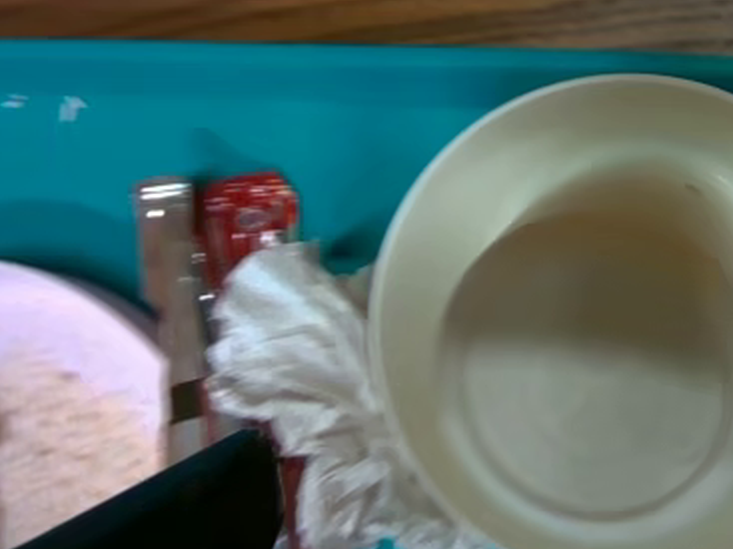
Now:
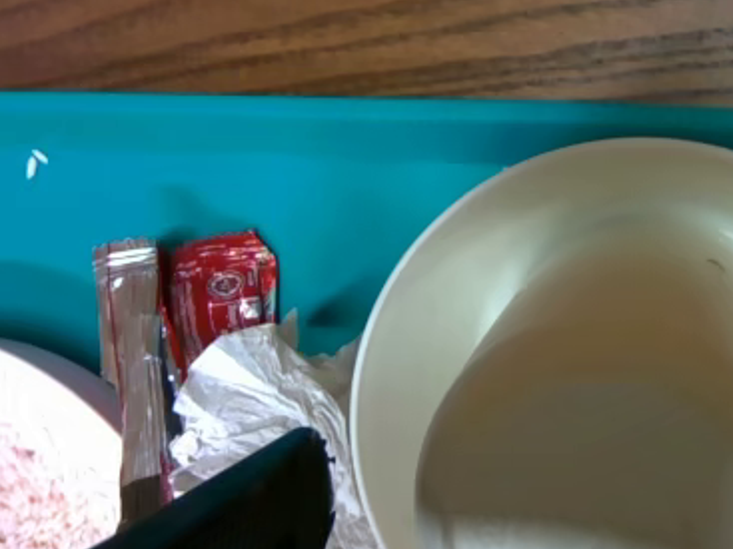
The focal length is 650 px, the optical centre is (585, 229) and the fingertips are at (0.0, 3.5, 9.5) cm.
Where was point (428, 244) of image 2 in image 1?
[443, 165]
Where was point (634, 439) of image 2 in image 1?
[615, 304]
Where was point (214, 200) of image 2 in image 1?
[239, 143]
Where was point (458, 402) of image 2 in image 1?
[468, 290]
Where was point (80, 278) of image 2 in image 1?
[116, 216]
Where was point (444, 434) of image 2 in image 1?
[458, 305]
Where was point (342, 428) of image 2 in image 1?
[362, 330]
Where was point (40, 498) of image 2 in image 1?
[79, 416]
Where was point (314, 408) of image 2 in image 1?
[336, 317]
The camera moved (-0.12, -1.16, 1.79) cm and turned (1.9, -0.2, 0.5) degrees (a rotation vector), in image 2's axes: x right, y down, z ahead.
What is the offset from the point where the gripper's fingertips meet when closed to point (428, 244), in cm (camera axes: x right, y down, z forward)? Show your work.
In image 1: (443, 165)
Lens distortion: small
With the camera's turn undone = (443, 165) rotated by (-1.9, 0.2, -0.5) degrees = (445, 188)
Shift in y = 188 − 244 = -56 px
Pixels from centre = 188 − 229 = -41 px
Depth = (focal length × move down − pixels from centre × move ahead) / shift = (650 × (-1.16) − (-41) × 1.79) / (-56) = (-754 − (-73.39)) / (-56) = -680.61 / (-56) = 12.2 cm
Right of the camera = (x − centre x) × depth / focal length = (428 − 585) × 12.2 / 650 = -2.9 cm
Down from the camera = (y − centre y) × depth / focal length = (244 − 229) × 12.2 / 650 = 0.3 cm
Offset = (right, down, depth) − fingertips = (-2.9, 0.3, 12.2) − (0.0, 3.5, 9.5) = (-2.9, -3.2, 2.7) cm
Between the fingers? no
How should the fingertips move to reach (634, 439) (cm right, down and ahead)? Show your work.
In image 1: (615, 304)
Lens distortion: small
With the camera's turn undone = (615, 304) rotated by (-1.9, 0.2, -0.5) degrees = (618, 326)
Shift in y = 326 − 439 = -113 px
Pixels from centre = 326 − 229 = 97 px
Depth = (focal length × move down − pixels from centre × move ahead) / shift = (650 × (-1.16) − 97 × 1.79) / (-113) = (-754 − 173.63) / (-113) = -927.63 / (-113) = 8.2 cm
Right of the camera = (x − centre x) × depth / focal length = (634 − 585) × 8.2 / 650 = 0.6 cm
Down from the camera = (y − centre y) × depth / focal length = (439 − 229) × 8.2 / 650 = 2.6 cm
Offset = (right, down, depth) − fingertips = (0.6, 2.6, 8.2) − (0.0, 3.5, 9.5) = (0.6, -0.9, -1.3) cm
Between the fingers? maybe
